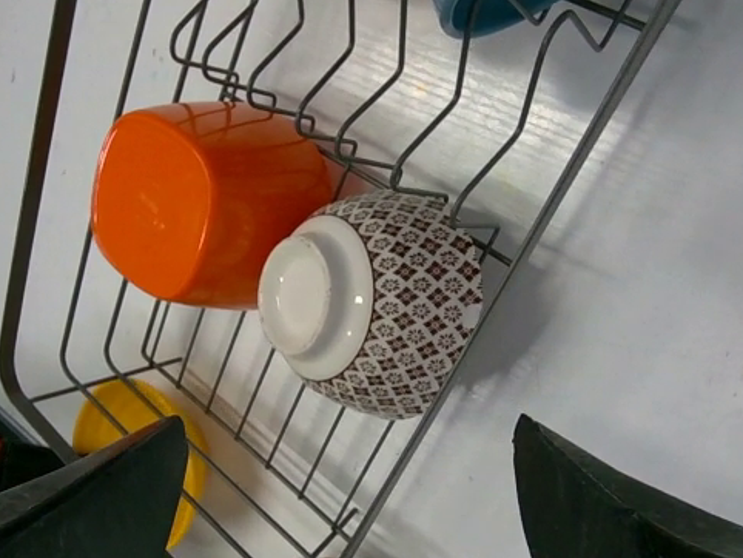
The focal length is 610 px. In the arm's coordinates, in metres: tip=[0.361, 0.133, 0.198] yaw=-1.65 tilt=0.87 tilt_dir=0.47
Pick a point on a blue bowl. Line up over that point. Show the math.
Blue bowl: at (498, 17)
Going straight down, the gripper lands at: (554, 341)
Offset right in the image ≈ -0.007 m
Offset up in the image ≈ 0.132 m
Image right, in the arm's axes = (cos(yaw), sin(yaw)) = (cos(-1.65), sin(-1.65)) = (-0.079, -0.997)
Image up, in the arm's axes = (-sin(yaw), cos(yaw)) = (0.997, -0.079)
Move = offset right · image right + offset up · image up = -0.007 · (-0.079, -0.997) + 0.132 · (0.997, -0.079) = (0.132, -0.003) m
New position = tip + move = (0.361, 0.133) + (0.132, -0.003) = (0.493, 0.130) m
Distance to move = √(0.132² + (-0.003)²) = 0.132 m
Already lined up (within 0.02 m)? 0.132 ≥ 0.02, so no
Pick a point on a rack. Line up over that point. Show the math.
Rack: at (344, 514)
Going straight down, the gripper lands at: (554, 341)
Offset right in the image ≈ -0.130 m
Offset up in the image ≈ -0.123 m
Image right, in the arm's axes = (cos(yaw), sin(yaw)) = (cos(-1.65), sin(-1.65)) = (-0.079, -0.997)
Image up, in the arm's axes = (-sin(yaw), cos(yaw)) = (0.997, -0.079)
Move = offset right · image right + offset up · image up = -0.130 · (-0.079, -0.997) + (-0.123) · (0.997, -0.079) = (-0.112, 0.139) m
New position = tip + move = (0.361, 0.133) + (-0.112, 0.139) = (0.249, 0.272) m
Distance to move = √((-0.112)² + 0.139²) = 0.179 m
Already lined up (within 0.02 m)? 0.179 ≥ 0.02, so no
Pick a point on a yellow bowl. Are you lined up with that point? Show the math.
Yellow bowl: at (94, 433)
Going straight down, the gripper lands at: (554, 341)
Offset right in the image ≈ -0.340 m
Offset up in the image ≈ -0.093 m
Image right, in the arm's axes = (cos(yaw), sin(yaw)) = (cos(-1.65), sin(-1.65)) = (-0.079, -0.997)
Image up, in the arm's axes = (-sin(yaw), cos(yaw)) = (0.997, -0.079)
Move = offset right · image right + offset up · image up = -0.340 · (-0.079, -0.997) + (-0.093) · (0.997, -0.079) = (-0.066, 0.346) m
New position = tip + move = (0.361, 0.133) + (-0.066, 0.346) = (0.295, 0.479) m
Distance to move = √((-0.066)² + 0.346²) = 0.352 m
Lined up (within 0.02 m)? 0.352 ≥ 0.02, so no
